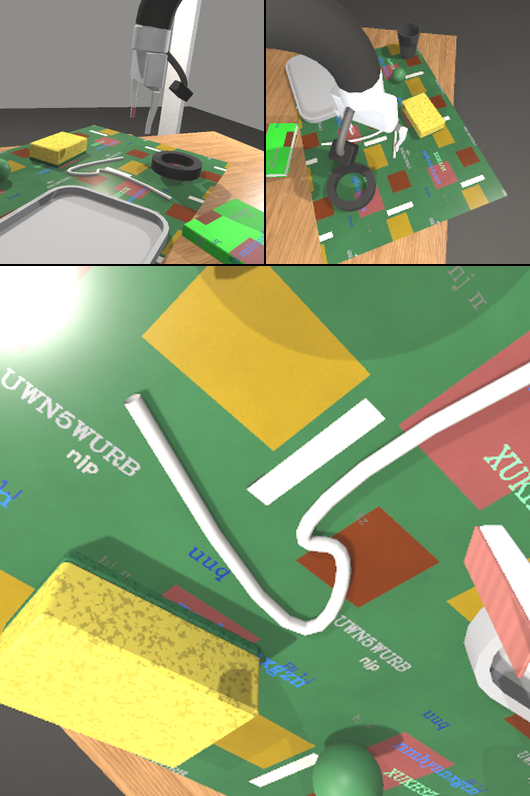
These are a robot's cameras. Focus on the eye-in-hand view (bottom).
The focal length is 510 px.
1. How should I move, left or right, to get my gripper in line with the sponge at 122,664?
Left
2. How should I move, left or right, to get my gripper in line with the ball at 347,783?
Right
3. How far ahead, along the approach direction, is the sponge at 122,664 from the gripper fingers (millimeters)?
59 millimeters
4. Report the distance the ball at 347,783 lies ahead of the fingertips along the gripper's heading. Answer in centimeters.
6.2 centimeters
